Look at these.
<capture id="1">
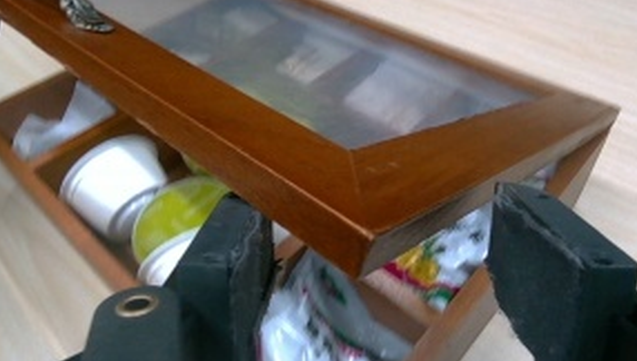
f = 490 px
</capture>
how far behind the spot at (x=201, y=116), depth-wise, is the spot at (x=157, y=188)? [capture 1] 5.4 inches
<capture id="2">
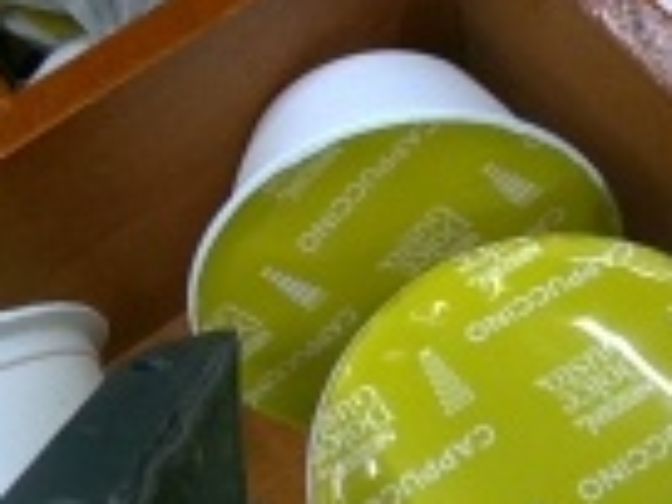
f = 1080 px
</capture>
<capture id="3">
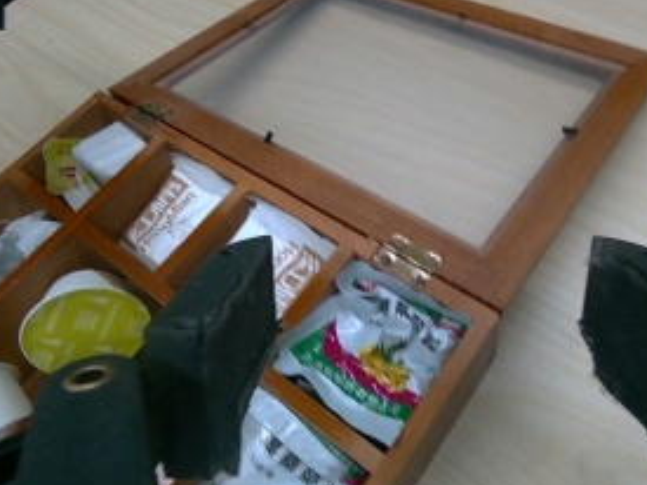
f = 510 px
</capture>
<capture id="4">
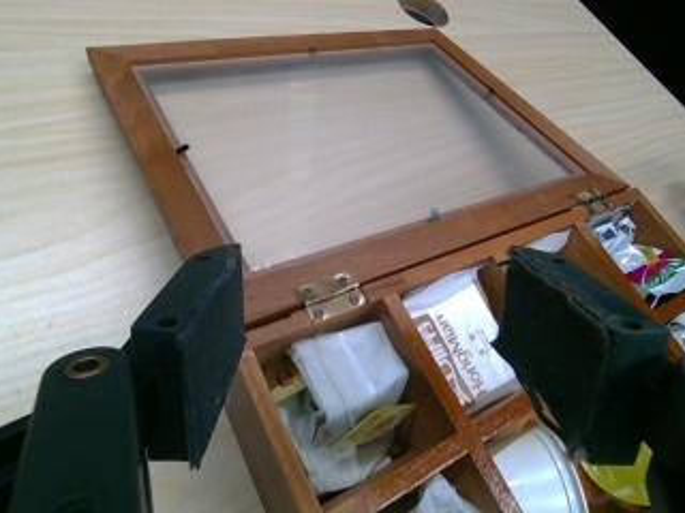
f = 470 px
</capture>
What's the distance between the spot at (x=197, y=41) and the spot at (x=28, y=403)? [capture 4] 8.5 inches
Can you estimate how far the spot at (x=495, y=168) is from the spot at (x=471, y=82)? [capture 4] 2.5 inches
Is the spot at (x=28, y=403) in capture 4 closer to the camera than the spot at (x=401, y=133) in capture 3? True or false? true
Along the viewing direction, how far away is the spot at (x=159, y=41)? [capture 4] 11.4 inches
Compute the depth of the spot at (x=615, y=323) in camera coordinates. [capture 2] 4.4 inches
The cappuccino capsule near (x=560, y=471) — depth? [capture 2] 4.1 inches
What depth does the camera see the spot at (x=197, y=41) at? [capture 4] 10.9 inches
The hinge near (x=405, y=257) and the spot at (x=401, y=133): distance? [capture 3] 4.8 inches
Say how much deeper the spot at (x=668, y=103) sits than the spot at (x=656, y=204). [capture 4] 4.0 inches
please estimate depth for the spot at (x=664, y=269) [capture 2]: 4.5 inches
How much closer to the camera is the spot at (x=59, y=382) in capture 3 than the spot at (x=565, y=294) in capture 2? 1.9 inches
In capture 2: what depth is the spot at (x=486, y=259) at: 4.8 inches
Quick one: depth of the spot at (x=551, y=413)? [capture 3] 8.2 inches
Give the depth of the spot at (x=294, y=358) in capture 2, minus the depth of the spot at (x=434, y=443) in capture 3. -2.4 inches
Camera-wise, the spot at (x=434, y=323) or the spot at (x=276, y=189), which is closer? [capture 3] the spot at (x=434, y=323)
